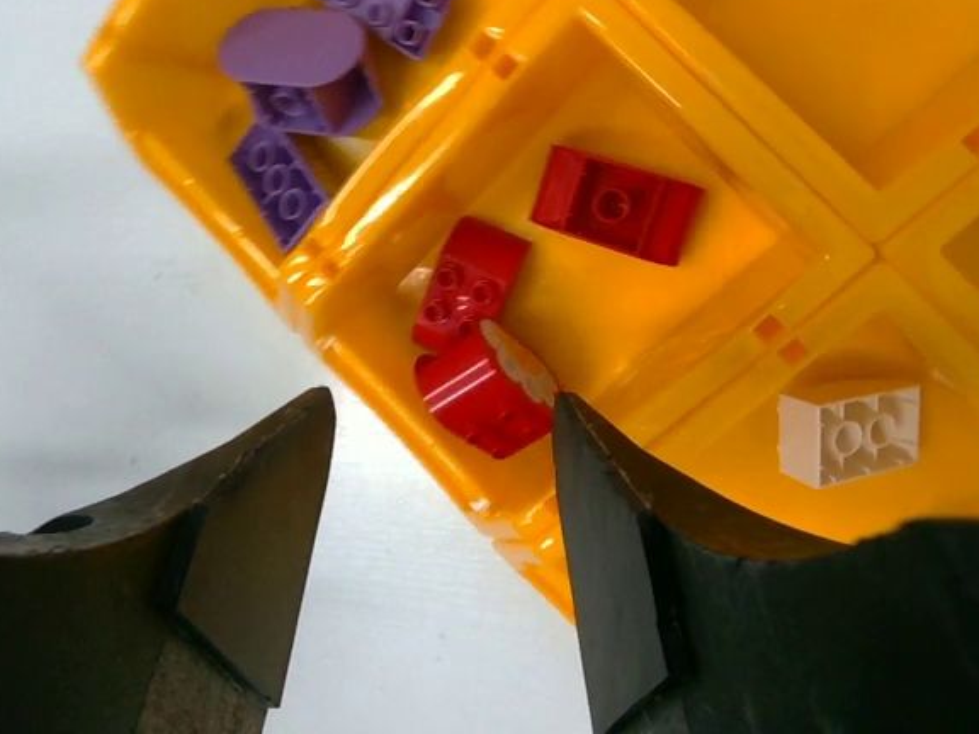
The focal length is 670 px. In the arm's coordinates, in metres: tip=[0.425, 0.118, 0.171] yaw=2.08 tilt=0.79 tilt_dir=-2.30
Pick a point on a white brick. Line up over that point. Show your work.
White brick: pixel (850, 429)
Going straight down, the gripper lands at: (564, 321)
Error right in the picture: about 0.109 m
Error up in the picture: about -0.032 m
Picture right, in the arm's axes = (cos(yaw), sin(yaw)) = (cos(2.08), sin(2.08)) = (-0.487, 0.873)
Picture up, in the arm's axes = (-sin(yaw), cos(yaw)) = (-0.873, -0.487)
Move = error right * picture right + error up * picture up = 0.109 * (-0.487, 0.873) + (-0.032) * (-0.873, -0.487) = (-0.025, 0.111) m
Goal = tip + move = (0.425, 0.118) + (-0.025, 0.111) = (0.400, 0.229) m
Distance to move = sqrt((-0.025)^2 + 0.111^2) = 0.114 m
Lined up before moving (within 0.02 m)? 0.114 >= 0.02, so no
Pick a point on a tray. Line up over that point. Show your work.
Tray: pixel (468, 80)
Going straight down, the gripper lands at: (564, 321)
Error right in the picture: about -0.015 m
Error up in the picture: about 0.084 m
Picture right, in the arm's axes = (cos(yaw), sin(yaw)) = (cos(2.08), sin(2.08)) = (-0.487, 0.873)
Picture up, in the arm's axes = (-sin(yaw), cos(yaw)) = (-0.873, -0.487)
Move = error right * picture right + error up * picture up = -0.015 * (-0.487, 0.873) + 0.084 * (-0.873, -0.487) = (-0.066, -0.054) m
Goal = tip + move = (0.425, 0.118) + (-0.066, -0.054) = (0.359, 0.064) m
Distance to move = sqrt((-0.066)^2 + (-0.054)^2) = 0.085 m
Lined up before moving (within 0.02 m)? 0.085 >= 0.02, so no
